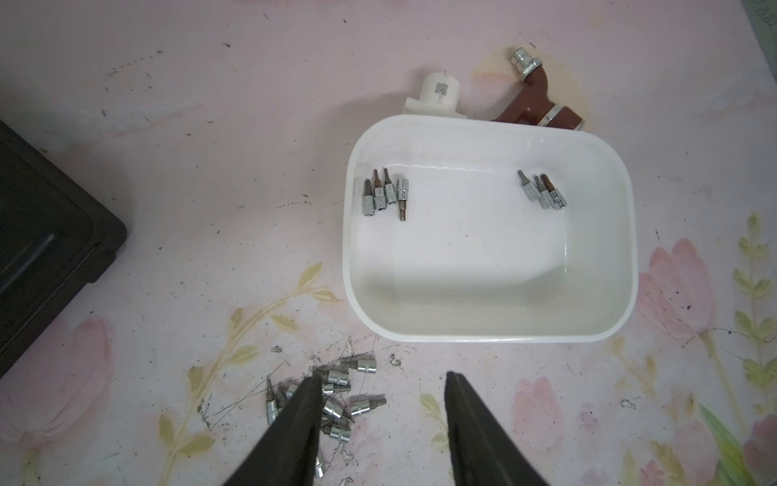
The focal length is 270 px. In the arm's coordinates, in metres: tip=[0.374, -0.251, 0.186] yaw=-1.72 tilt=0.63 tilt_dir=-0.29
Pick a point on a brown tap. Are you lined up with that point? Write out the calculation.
Brown tap: pixel (530, 108)
Going straight down, the gripper lands at: (365, 322)
Offset right in the picture ≈ 0.165 m
Offset up in the picture ≈ 0.199 m
Picture right, in the arm's axes = (cos(yaw), sin(yaw)) = (cos(-1.72), sin(-1.72)) = (-0.149, -0.989)
Picture up, in the arm's axes = (-sin(yaw), cos(yaw)) = (0.989, -0.149)
Move = offset right · picture right + offset up · picture up = 0.165 · (-0.149, -0.989) + 0.199 · (0.989, -0.149) = (0.172, -0.193) m
New position = tip + move = (0.374, -0.251) + (0.172, -0.193) = (0.546, -0.444) m
Distance to move = √(0.172² + (-0.193)²) = 0.259 m
Lined up (within 0.02 m)? 0.259 ≥ 0.02, so no
